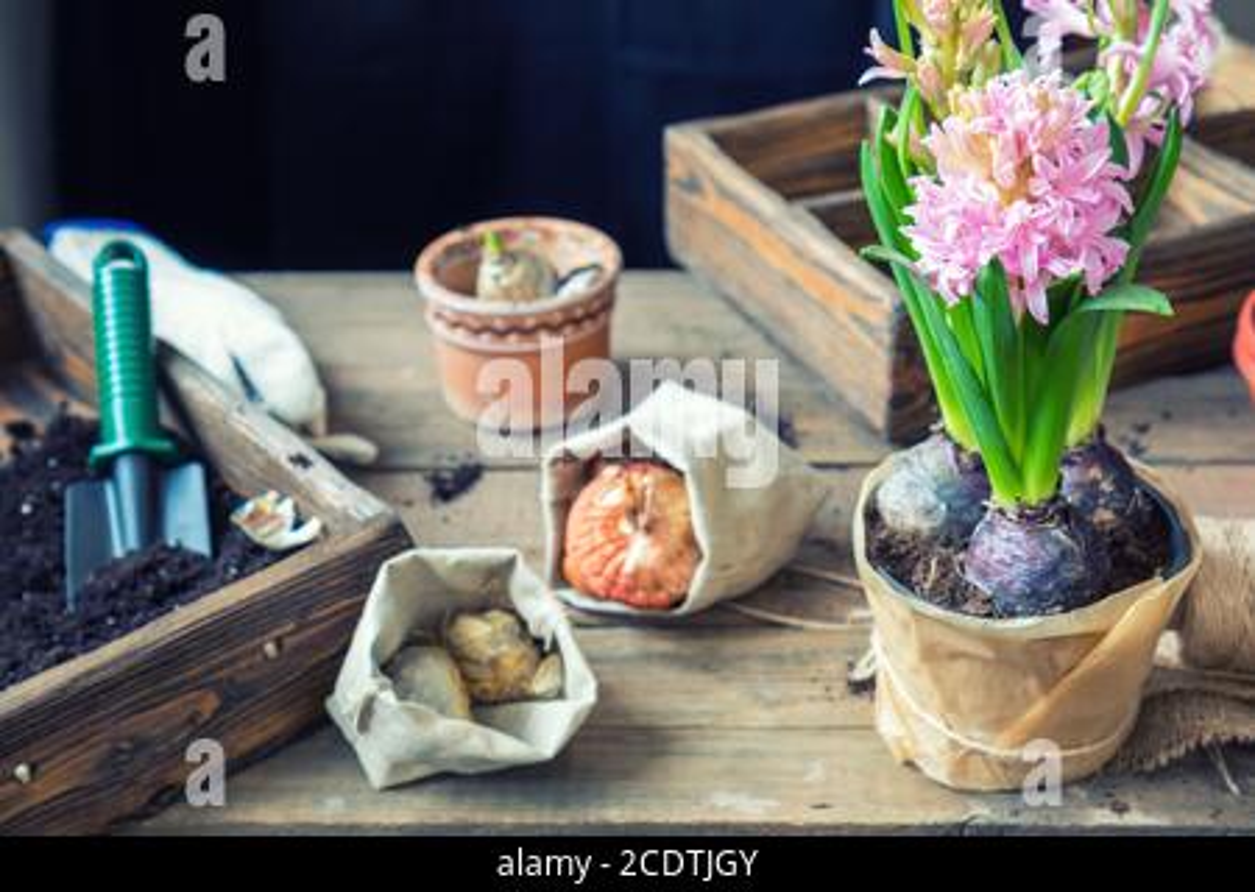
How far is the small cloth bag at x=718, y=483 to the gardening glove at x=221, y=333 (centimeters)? 35.4 cm.
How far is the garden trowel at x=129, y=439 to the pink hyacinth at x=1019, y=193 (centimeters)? 57.6 cm.
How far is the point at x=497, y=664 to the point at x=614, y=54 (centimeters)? 95.2 cm.
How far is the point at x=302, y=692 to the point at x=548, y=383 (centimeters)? 30.7 cm.
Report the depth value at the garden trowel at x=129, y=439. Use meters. 1.667 m.
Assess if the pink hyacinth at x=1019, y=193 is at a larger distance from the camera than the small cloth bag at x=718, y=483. Nope.
